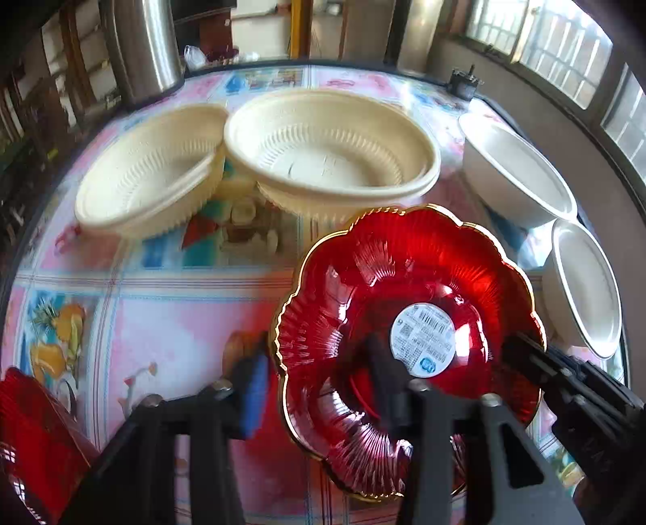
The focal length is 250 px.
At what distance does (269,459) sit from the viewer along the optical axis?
98mm

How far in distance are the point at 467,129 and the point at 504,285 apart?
146mm

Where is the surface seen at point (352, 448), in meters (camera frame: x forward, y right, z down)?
(0.084, 0.013, 0.071)

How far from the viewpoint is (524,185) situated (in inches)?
7.97

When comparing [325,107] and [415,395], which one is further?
[325,107]

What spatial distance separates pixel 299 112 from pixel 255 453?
0.784 ft

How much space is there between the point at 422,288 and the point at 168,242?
171 mm

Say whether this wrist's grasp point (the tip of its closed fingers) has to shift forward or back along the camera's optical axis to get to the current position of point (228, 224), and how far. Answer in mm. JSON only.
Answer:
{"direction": "forward", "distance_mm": 28}

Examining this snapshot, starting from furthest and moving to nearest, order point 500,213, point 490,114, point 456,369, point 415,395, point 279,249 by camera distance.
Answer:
point 490,114
point 500,213
point 279,249
point 456,369
point 415,395

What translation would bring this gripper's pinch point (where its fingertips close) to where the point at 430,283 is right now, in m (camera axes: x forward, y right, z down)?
(0.011, 0.067, -0.029)

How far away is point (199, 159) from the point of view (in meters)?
0.187

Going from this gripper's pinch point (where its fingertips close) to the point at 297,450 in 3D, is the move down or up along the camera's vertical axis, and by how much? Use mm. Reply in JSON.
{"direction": "down", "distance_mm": 53}

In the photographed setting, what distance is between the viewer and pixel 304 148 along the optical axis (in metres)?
0.196

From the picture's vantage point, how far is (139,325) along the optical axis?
4.82 inches

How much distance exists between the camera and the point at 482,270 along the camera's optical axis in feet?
0.444

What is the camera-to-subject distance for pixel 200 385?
0.367ft

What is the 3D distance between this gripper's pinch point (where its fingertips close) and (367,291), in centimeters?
3.6

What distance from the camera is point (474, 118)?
18.6 cm

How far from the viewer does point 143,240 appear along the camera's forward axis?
5.90 inches

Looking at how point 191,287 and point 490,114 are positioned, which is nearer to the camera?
point 191,287

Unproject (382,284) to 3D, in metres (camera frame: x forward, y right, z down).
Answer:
(0.139, 0.035, 0.006)

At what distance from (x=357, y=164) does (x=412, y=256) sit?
0.324ft

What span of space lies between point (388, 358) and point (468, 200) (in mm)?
176

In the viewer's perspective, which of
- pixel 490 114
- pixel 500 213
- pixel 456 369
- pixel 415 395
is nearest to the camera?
pixel 415 395

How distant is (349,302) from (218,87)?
0.389m

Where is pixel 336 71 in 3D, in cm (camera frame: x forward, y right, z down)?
(33.5, 2.8, -36.0)
